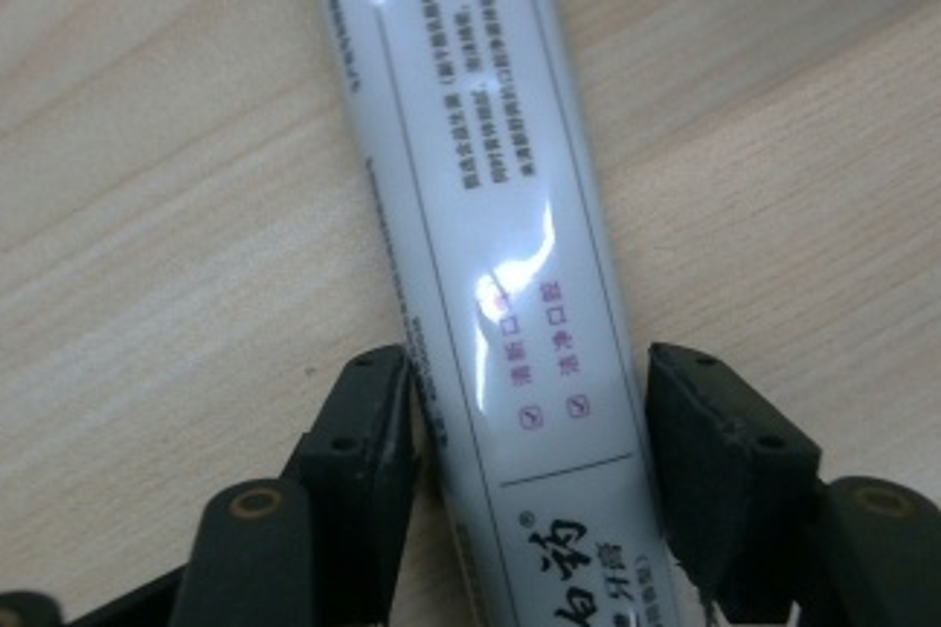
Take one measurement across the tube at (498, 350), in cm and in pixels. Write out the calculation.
Real size ≈ 2.8 cm
Edge pixels: (419, 370), (623, 321)
Size in the image = sqrt((623 - 419)^2 + (370 - 321)^2) = 210 px
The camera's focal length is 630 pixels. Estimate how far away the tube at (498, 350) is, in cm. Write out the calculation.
Depth = focal length * real size / size in the image = 630 * 2.8 / 210 = 8.4 cm
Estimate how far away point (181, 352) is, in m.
0.111
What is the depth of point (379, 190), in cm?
10.1
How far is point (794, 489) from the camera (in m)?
0.066
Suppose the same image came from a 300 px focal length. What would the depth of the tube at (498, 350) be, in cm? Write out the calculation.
Depth = focal length * real size / size in the image = 300 * 2.8 / 210 = 4.0 cm
